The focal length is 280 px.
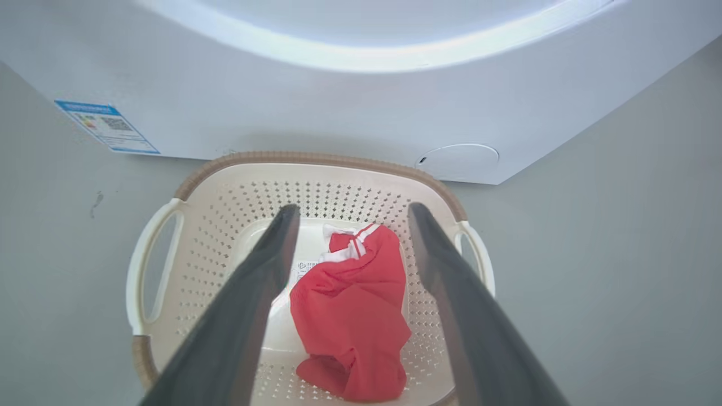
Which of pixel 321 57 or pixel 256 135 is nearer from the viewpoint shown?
pixel 321 57

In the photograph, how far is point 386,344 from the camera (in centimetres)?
28.0

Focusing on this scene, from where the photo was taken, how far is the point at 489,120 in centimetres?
31.6

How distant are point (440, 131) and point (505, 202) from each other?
0.26m

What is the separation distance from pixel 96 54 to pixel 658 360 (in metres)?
0.87

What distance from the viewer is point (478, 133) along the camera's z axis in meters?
0.34

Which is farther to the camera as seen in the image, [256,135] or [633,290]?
[633,290]

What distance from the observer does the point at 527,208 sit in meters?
0.52

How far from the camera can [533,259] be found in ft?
1.57

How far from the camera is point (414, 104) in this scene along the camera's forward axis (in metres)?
0.29

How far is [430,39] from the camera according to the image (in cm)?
24.2

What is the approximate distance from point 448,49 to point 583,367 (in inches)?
20.23

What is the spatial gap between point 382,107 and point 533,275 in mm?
393

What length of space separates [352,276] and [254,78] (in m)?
0.26

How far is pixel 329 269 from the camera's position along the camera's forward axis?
36.7 cm

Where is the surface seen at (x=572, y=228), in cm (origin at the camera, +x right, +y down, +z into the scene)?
(39.7, 6.3, 51.5)

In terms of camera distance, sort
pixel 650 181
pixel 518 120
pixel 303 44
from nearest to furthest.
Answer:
pixel 303 44, pixel 518 120, pixel 650 181

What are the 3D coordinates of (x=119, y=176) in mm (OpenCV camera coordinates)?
(-376, -29, 419)

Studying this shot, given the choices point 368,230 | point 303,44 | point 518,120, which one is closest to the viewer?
point 303,44

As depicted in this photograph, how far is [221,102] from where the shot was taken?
299 millimetres

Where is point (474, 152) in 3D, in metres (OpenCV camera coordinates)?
(0.155, -0.058, 0.381)

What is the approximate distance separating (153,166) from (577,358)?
73.5 cm

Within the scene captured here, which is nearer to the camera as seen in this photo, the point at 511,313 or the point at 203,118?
the point at 203,118
